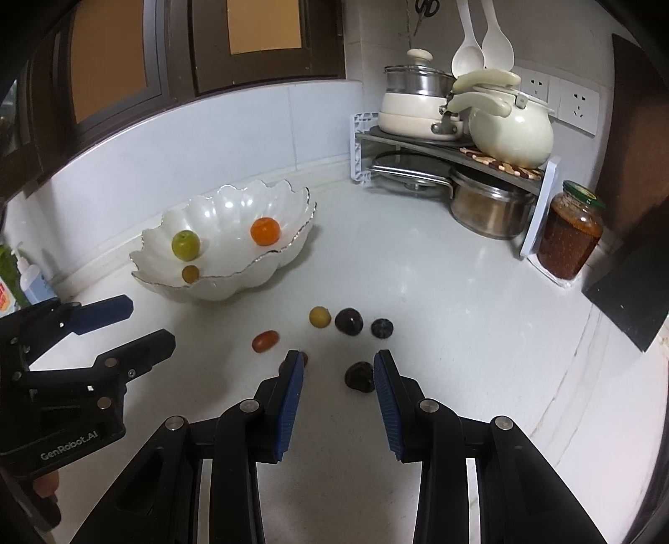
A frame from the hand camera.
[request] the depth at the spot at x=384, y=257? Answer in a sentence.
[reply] The depth is 35.6 cm.
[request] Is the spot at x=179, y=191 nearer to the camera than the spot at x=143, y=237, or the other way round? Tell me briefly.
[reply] Should be the spot at x=143, y=237.
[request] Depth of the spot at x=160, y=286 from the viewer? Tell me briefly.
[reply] Roughly 22.4 cm.
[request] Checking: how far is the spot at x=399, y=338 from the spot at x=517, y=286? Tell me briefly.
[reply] Around 20.5 cm.
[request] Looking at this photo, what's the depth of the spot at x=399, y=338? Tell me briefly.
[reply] Roughly 25.5 cm.
